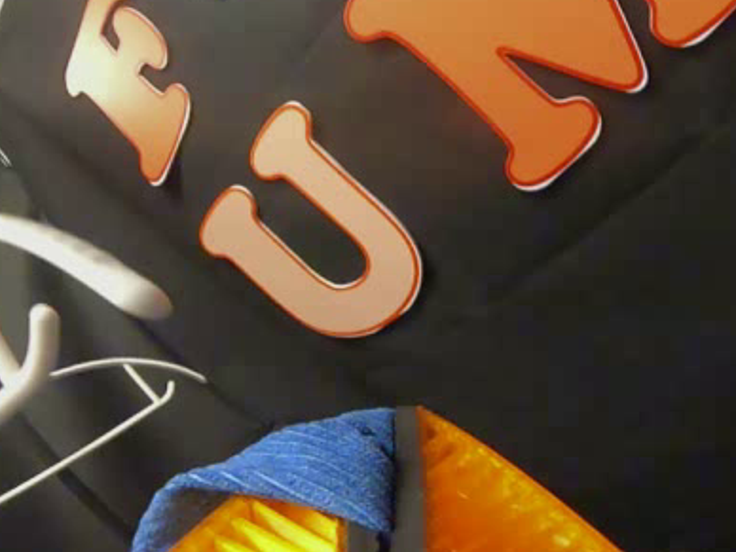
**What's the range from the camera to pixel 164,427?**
96.0cm

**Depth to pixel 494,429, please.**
78.7cm

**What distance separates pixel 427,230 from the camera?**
67.7cm

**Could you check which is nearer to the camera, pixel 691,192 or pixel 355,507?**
pixel 355,507

